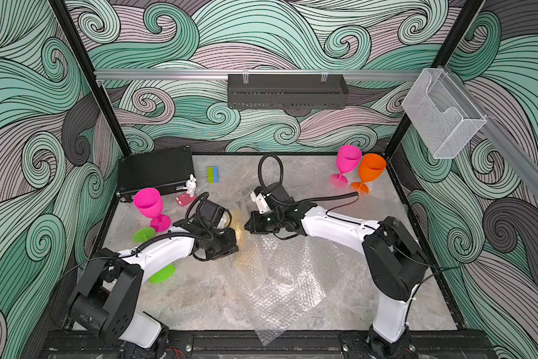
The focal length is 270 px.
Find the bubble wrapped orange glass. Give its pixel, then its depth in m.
(371, 167), 0.979 m
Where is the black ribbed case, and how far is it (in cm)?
(168, 168), 119.7 cm
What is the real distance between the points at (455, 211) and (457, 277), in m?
0.208
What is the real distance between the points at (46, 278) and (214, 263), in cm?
47.8
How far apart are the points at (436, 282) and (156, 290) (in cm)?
89.2
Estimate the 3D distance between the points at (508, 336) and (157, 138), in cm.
132.1
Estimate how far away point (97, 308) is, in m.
0.438
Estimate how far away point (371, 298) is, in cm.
84.1
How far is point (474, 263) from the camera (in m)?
0.818
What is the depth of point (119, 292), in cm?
43.6
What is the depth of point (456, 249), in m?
0.888
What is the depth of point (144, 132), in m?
1.198
